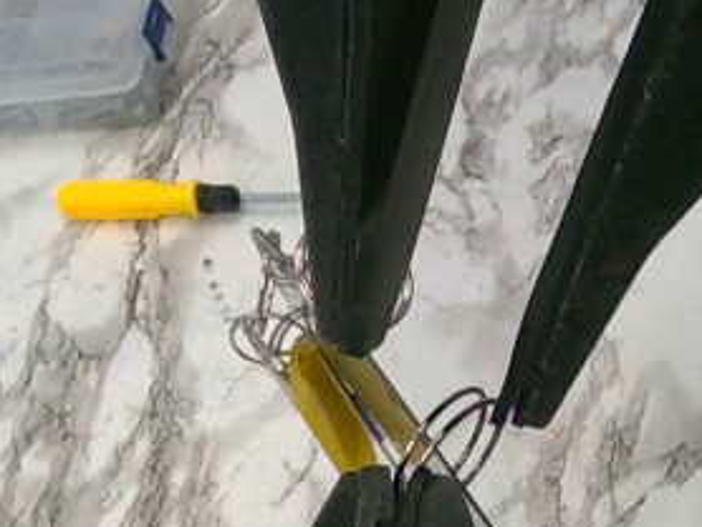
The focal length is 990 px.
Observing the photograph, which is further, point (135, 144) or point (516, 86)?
point (135, 144)

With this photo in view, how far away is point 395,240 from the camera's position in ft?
0.446

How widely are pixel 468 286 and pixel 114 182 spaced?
7.54 inches

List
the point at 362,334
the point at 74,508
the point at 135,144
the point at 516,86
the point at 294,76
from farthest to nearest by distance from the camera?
the point at 135,144 → the point at 516,86 → the point at 74,508 → the point at 362,334 → the point at 294,76

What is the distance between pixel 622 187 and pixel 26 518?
0.405m

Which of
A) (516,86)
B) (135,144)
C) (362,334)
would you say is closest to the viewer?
(362,334)

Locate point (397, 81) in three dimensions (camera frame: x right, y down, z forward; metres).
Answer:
(0.006, -0.021, 0.116)

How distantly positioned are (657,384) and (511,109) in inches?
6.54

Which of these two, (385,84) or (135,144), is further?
(135,144)

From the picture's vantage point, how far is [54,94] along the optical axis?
541 millimetres

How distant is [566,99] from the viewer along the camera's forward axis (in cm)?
48.9

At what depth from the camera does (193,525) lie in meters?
0.422

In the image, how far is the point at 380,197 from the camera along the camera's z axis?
12.5 centimetres

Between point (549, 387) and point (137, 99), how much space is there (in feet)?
1.470

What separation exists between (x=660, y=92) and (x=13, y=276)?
0.478 meters

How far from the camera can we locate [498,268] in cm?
44.8

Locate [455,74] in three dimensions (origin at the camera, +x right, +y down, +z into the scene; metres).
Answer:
(0.014, -0.025, 0.137)

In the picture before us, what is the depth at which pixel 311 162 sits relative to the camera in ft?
0.384

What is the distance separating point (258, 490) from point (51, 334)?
0.146 metres

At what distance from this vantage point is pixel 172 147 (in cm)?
54.5

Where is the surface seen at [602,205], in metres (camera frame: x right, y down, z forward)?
(0.027, -0.006, 0.105)

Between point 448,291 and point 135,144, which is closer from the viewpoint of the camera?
point 448,291

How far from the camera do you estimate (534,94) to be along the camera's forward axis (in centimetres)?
49.7
